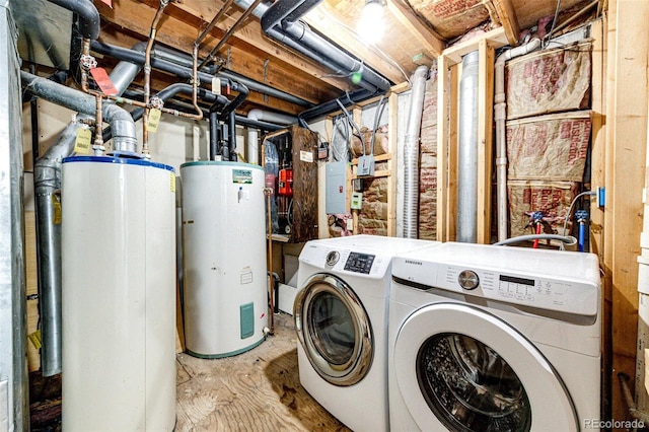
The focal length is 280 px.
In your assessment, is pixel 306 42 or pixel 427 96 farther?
pixel 427 96

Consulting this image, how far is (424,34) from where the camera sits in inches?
73.5

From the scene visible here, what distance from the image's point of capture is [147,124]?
1.58 m

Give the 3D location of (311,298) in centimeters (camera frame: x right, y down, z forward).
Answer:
(-7, 47, 157)

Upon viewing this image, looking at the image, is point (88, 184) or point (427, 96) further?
point (427, 96)

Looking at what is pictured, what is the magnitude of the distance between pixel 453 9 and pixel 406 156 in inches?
38.7

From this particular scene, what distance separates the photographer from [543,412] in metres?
0.84

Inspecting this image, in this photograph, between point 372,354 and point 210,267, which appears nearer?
point 372,354

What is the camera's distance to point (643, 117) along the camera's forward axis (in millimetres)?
1136

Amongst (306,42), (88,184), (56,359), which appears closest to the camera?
(88,184)

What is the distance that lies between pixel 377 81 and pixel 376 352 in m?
2.06

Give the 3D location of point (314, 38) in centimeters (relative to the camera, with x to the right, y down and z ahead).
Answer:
(-6, -117, 181)

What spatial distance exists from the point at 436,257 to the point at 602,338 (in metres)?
0.93

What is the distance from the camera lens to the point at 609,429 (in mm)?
1223

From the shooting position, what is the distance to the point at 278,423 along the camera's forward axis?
58.7 inches

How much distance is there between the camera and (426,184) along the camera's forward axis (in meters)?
2.26

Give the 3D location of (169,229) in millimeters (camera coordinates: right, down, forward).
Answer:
(-781, 69, 1390)

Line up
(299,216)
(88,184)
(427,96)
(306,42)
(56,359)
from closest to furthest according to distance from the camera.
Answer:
(88,184), (56,359), (306,42), (427,96), (299,216)

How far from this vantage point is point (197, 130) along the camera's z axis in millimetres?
2906

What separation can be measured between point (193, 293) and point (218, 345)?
440mm

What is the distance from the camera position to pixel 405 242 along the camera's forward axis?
69.3 inches

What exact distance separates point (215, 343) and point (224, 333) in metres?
0.10

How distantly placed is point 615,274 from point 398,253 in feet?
3.02
